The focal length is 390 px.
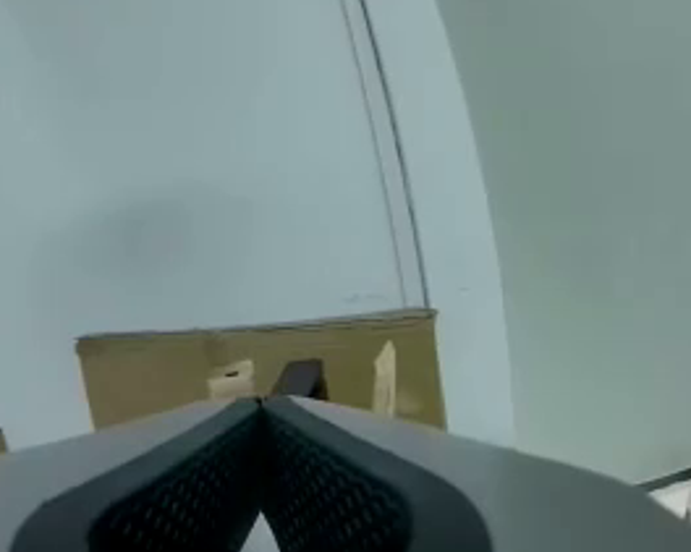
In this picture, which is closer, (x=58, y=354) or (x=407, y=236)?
(x=407, y=236)

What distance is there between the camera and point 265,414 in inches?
4.24

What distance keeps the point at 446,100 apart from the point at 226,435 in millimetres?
485

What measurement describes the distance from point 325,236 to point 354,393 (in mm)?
217

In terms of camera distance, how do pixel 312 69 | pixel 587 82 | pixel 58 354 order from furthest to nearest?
pixel 58 354 → pixel 587 82 → pixel 312 69

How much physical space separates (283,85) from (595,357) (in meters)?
0.696

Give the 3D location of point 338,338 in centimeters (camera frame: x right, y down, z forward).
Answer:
(-0.8, 8.5, 53.9)

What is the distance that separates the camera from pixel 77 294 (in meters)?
0.637

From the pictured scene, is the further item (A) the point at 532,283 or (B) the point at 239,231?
(A) the point at 532,283

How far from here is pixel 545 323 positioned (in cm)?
67.5

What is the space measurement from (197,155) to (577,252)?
648 millimetres

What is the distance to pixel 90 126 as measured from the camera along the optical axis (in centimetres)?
57.8

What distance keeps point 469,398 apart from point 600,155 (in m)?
0.454

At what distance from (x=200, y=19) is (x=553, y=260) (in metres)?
0.714

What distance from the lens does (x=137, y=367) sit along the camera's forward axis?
61.3 centimetres

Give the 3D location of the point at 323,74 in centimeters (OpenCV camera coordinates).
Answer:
(-2.5, -28.5, 51.4)

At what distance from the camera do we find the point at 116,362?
0.623 meters

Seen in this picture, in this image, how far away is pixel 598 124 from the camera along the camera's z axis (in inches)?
23.74

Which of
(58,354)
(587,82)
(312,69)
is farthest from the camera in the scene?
(58,354)

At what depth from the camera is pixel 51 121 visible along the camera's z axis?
0.588 meters

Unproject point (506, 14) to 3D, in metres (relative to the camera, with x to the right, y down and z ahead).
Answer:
(0.302, -0.442, 0.589)

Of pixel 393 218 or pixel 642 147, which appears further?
pixel 642 147

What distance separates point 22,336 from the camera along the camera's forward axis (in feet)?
2.236
